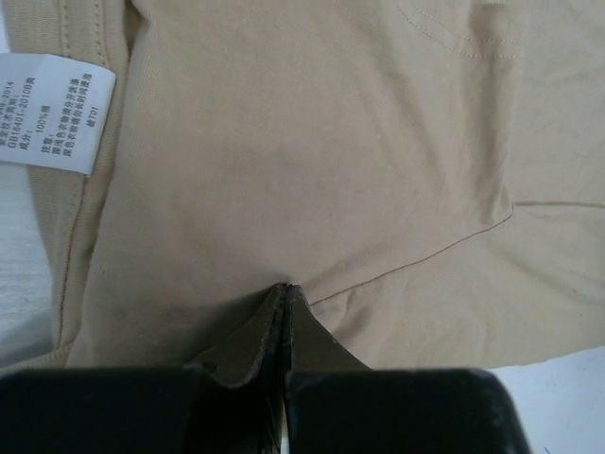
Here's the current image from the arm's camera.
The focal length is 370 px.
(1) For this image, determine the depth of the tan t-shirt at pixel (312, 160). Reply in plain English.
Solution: 5.8 inches from the camera.
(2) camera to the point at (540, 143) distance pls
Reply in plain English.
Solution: About 8.5 inches from the camera.
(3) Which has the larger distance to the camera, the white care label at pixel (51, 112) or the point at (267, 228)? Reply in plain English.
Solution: The point at (267, 228) lies farther out.
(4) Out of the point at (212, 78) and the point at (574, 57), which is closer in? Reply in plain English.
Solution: The point at (212, 78), by the look of it.
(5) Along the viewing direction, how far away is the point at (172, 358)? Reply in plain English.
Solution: Roughly 5.2 inches from the viewpoint.
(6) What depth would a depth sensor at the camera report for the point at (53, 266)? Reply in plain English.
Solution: It's 4.3 inches away.
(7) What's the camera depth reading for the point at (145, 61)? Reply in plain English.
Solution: Roughly 4.4 inches from the viewpoint.
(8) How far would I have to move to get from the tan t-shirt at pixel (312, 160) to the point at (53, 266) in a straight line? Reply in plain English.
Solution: Roughly 3.7 inches in a straight line.
